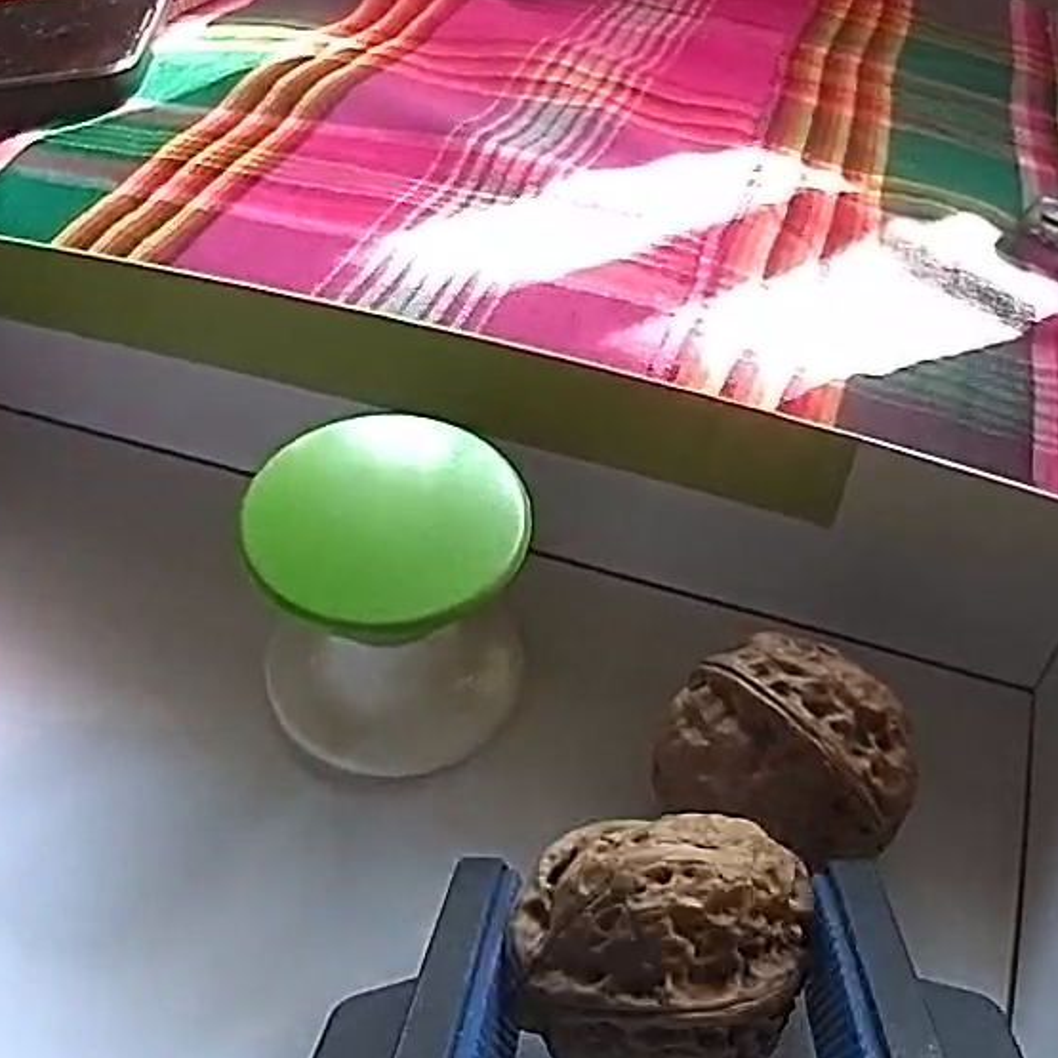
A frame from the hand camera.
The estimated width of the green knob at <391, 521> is 3 centimetres.
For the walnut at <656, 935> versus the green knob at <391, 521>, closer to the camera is the walnut.
